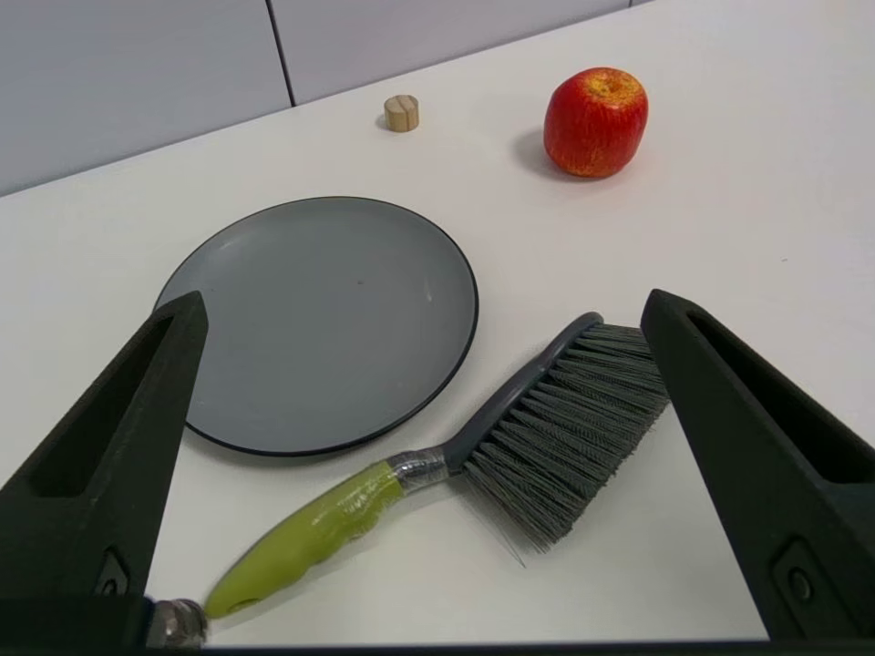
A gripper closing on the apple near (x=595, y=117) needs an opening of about 75 millimetres.
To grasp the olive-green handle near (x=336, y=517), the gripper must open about 27 millimetres.
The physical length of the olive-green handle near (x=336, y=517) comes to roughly 113 millimetres.
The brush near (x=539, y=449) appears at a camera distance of 305 millimetres.
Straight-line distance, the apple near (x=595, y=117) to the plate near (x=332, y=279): 232 millimetres.
